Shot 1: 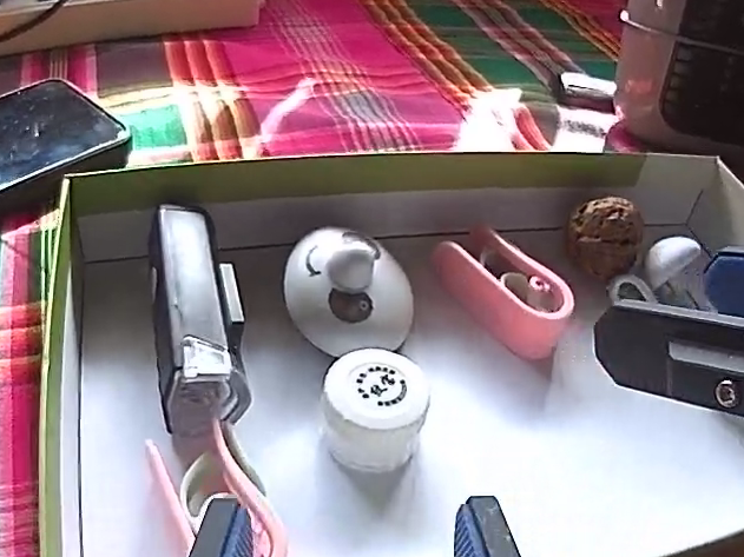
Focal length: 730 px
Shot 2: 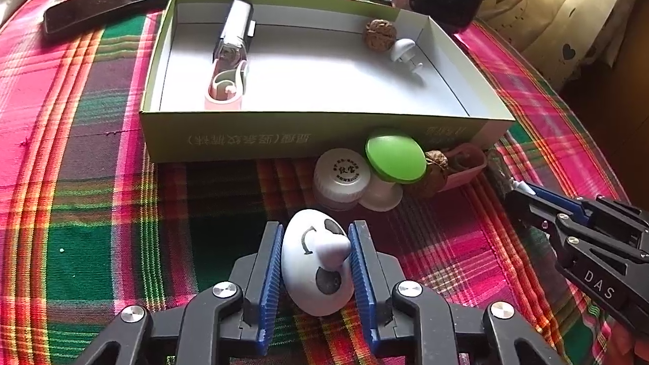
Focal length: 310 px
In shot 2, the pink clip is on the left.
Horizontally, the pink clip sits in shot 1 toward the right.
